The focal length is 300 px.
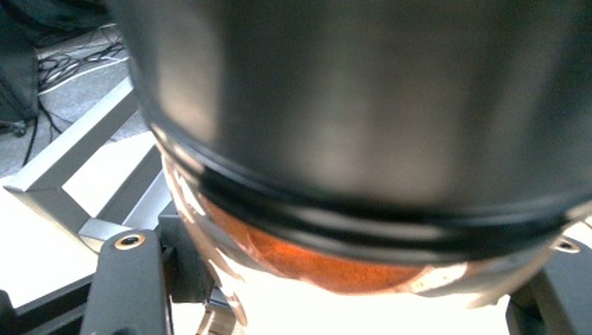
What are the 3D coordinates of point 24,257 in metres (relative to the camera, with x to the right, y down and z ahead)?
(-0.274, 0.090, 0.303)

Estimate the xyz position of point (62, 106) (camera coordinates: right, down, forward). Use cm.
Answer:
(-129.4, -33.8, 166.1)

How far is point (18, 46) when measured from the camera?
181.5 centimetres

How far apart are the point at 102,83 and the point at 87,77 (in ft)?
0.447

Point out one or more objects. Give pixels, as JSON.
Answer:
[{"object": "orange powder", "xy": [307, 263]}, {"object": "blurred lid", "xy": [362, 105]}]

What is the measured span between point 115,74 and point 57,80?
0.336 metres

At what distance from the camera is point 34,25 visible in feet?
6.656

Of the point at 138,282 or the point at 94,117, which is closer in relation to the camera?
the point at 138,282

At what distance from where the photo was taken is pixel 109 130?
0.154m

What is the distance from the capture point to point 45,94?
5.695 feet

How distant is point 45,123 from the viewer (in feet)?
5.142

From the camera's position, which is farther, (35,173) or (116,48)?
(116,48)

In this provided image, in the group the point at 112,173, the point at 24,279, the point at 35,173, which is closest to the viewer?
the point at 35,173

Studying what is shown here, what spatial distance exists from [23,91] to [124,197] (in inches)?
77.87

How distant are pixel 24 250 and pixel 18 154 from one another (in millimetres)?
1514

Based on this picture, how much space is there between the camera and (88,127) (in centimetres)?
14.6

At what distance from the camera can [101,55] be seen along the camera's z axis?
2.045 metres

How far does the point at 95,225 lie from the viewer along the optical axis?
15.6 centimetres
